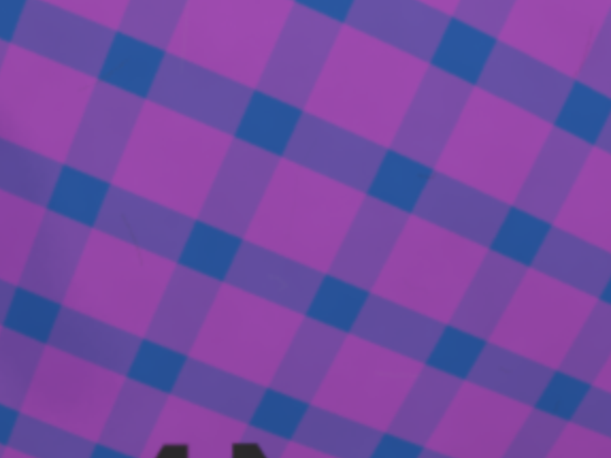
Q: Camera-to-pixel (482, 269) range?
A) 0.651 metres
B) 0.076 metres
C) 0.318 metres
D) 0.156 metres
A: C
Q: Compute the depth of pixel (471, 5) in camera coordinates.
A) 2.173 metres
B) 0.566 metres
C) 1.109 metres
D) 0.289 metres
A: D
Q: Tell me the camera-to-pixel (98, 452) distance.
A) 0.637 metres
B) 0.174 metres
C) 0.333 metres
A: C
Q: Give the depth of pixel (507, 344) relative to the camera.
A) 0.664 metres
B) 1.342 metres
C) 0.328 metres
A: C
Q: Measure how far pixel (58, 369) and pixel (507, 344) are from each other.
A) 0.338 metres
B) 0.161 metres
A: B
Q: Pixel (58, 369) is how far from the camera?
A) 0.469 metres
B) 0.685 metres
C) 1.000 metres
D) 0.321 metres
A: D
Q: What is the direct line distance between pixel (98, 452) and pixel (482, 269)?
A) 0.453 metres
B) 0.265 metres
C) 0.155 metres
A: C
